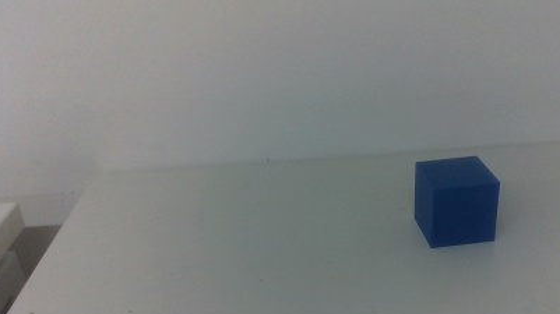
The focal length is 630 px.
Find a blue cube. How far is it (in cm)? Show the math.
Location: (455, 183)
Edge pixels: (453, 159), (461, 243)
Span in the image = sqrt((461 - 453)^2 + (243 - 159)^2) = 84 px
Actual span ≈ 6.4 cm
Distance = focal length * actual span / span in the image = 630 * 6.4 / 84 = 48.0 cm
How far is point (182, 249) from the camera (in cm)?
48.9
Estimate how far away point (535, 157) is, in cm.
61.2
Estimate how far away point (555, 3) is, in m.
0.571
